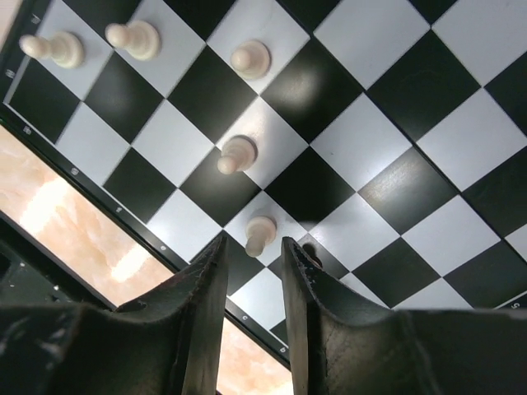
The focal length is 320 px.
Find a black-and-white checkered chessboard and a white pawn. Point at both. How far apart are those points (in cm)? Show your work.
Black-and-white checkered chessboard: pixel (384, 118), depth ≈ 13.8 cm
White pawn: pixel (137, 37), depth ≈ 13.2 cm
Offset across the image ≈ 10.9 cm
Depth offset = 13.8 − 13.2 = 0.6 cm
Total distance = √(offset across the image² + depth offset²) = √(10.9² + 0.6²) = 10.9 cm
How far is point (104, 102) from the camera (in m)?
0.157
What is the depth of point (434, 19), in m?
0.121
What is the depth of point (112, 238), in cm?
20.9
